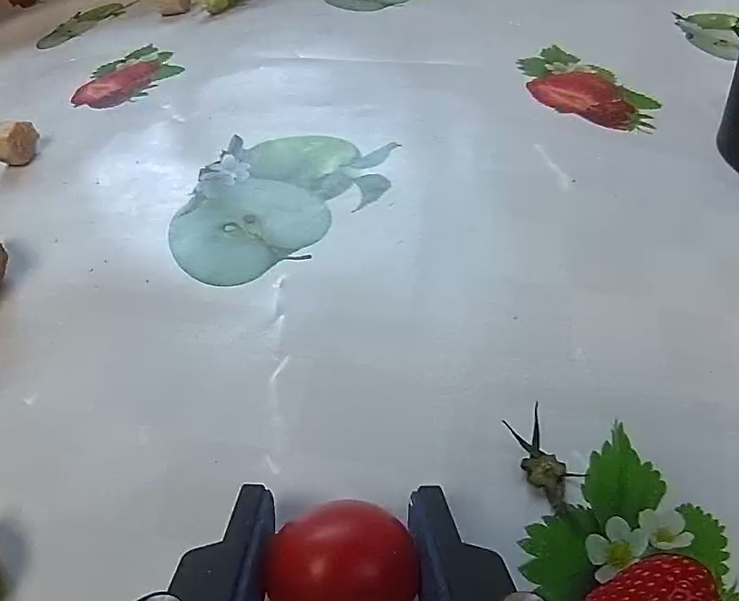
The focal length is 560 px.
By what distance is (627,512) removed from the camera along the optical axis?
124mm

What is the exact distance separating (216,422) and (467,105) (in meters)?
0.187

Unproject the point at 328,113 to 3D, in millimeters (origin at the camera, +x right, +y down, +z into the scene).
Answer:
(-18, -88, 253)

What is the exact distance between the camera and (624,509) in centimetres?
12.5

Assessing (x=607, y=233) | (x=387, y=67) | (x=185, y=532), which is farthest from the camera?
(x=387, y=67)

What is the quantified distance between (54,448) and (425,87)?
9.02 inches

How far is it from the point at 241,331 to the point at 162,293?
1.41 inches

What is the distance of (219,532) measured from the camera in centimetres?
12.7

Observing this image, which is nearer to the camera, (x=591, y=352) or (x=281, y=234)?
(x=591, y=352)

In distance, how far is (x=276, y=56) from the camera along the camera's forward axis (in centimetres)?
30.2

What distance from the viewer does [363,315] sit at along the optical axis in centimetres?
17.1

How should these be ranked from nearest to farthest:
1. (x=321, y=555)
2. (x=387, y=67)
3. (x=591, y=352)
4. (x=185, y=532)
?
1. (x=321, y=555)
2. (x=185, y=532)
3. (x=591, y=352)
4. (x=387, y=67)

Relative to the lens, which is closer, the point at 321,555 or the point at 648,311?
the point at 321,555

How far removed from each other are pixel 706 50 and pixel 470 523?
37.0 cm

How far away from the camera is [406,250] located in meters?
0.189

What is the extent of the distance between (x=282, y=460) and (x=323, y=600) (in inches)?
2.02

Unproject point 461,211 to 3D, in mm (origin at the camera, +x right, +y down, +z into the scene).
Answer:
(33, -33, 201)

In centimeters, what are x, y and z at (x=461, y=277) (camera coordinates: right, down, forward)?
(3.0, -0.8, 18.0)

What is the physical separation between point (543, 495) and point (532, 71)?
0.765 ft

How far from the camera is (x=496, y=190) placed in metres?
0.209

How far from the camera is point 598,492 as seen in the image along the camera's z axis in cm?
12.9

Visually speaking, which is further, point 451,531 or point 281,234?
point 281,234

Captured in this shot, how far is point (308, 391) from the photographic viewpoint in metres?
0.154
